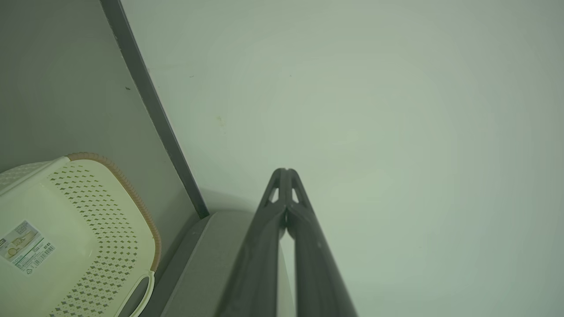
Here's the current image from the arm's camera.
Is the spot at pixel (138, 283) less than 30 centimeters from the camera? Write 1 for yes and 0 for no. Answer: 0
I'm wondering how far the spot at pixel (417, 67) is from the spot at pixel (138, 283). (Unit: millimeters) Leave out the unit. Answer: 762
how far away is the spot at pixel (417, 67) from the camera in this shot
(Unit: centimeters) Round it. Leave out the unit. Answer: 46
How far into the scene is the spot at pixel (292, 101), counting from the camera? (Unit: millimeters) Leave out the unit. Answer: 545
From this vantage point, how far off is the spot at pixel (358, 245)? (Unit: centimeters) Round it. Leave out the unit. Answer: 79
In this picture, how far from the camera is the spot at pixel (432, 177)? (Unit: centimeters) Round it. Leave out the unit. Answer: 60
